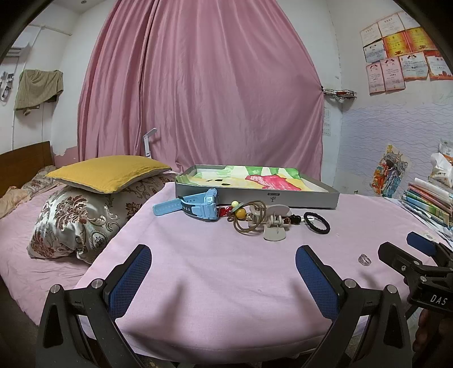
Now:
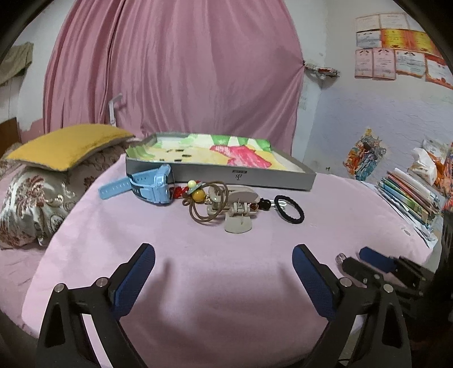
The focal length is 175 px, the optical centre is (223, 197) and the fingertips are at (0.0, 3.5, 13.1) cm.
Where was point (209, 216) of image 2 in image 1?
[250, 227]
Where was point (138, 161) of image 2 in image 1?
[188, 185]
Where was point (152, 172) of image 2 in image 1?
[200, 195]
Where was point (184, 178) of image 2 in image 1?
[227, 201]
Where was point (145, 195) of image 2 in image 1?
[196, 212]
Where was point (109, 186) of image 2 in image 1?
[162, 205]
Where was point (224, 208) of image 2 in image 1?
[262, 222]
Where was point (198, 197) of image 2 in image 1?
[240, 215]
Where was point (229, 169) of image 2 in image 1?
[265, 192]
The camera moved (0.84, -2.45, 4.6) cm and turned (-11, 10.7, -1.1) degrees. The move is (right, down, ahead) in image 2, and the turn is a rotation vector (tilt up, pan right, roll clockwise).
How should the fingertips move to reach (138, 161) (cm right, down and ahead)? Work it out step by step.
In image 1: (188, 185)
Lens distortion: too large to triangulate
Depth by eye ≈ 23.2 cm
Right of the camera ≈ -12.6 cm
Down from the camera ≈ -5.3 cm
From the fingertips = (right, down, depth) - fingertips = (-12.6, -5.3, 23.2) - (0.0, 3.5, 13.1) = (-12.6, -8.8, 10.1) cm
Between the fingers? no
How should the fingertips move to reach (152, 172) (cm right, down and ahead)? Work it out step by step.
In image 1: (200, 195)
Lens distortion: too large to triangulate
Depth by eye ≈ 23.2 cm
Right of the camera ≈ -10.2 cm
Down from the camera ≈ -3.5 cm
From the fingertips = (right, down, depth) - fingertips = (-10.2, -3.5, 23.2) - (0.0, 3.5, 13.1) = (-10.2, -7.0, 10.1) cm
Between the fingers? no
